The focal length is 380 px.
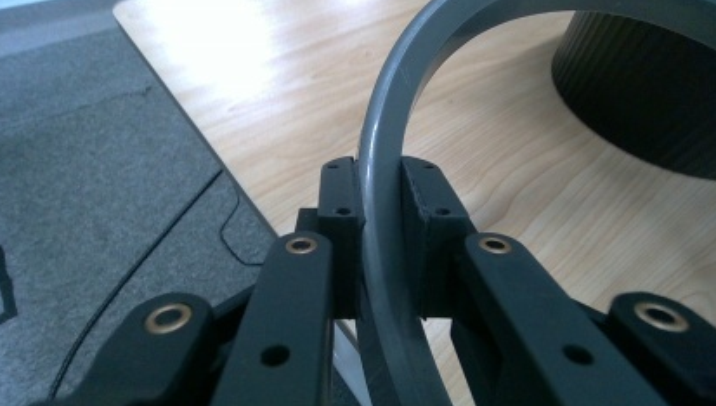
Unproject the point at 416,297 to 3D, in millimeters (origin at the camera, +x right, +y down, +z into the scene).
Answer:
(14, 22, 87)

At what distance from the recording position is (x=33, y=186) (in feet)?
3.20

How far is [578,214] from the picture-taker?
25.5cm

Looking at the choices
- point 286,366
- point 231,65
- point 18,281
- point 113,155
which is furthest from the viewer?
point 113,155

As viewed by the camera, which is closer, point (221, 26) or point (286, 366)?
point (286, 366)

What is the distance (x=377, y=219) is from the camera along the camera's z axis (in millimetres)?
96

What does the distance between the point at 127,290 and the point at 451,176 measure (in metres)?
0.85

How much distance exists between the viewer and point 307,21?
36.7cm

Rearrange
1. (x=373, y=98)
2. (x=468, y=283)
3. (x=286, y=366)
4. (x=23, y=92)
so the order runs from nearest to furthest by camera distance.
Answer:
(x=286, y=366) < (x=468, y=283) < (x=373, y=98) < (x=23, y=92)

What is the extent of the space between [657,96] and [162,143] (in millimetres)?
1144

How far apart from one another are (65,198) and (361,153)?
3.751 ft

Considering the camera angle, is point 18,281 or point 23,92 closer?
point 18,281

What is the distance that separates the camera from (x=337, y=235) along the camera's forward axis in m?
0.08

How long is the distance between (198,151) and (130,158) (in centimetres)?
18.3

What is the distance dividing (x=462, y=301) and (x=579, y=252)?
198mm

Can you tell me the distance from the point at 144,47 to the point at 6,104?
47.51 inches

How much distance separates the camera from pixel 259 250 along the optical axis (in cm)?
92.8

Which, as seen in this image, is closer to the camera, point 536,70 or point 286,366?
point 286,366

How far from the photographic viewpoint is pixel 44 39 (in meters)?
1.31

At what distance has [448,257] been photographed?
0.08 m

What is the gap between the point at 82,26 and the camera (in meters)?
1.38

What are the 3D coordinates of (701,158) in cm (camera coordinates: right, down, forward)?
(24.4, -3.1, 26.7)

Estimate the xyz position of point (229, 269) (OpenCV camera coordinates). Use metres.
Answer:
(-0.305, 0.159, 0.892)
